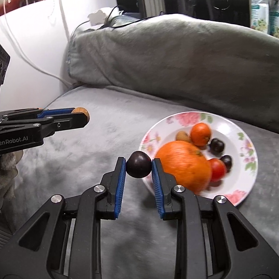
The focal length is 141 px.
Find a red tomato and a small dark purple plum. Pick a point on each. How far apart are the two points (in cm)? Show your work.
Red tomato: at (218, 169), depth ~ 15.1 cm
Small dark purple plum: at (138, 164), depth ~ 11.9 cm
Gap in the image plane ~ 10.4 cm
Depth gap = 15.1 - 11.9 = 3.2 cm
Distance = sqrt(gap in the image plane**2 + depth gap**2) = sqrt(10.4**2 + 3.2**2) = 10.9 cm
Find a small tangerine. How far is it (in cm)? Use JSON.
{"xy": [201, 130], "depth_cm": 20.1}
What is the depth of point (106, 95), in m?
0.403
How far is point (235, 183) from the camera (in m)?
0.140
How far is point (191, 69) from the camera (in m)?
0.248
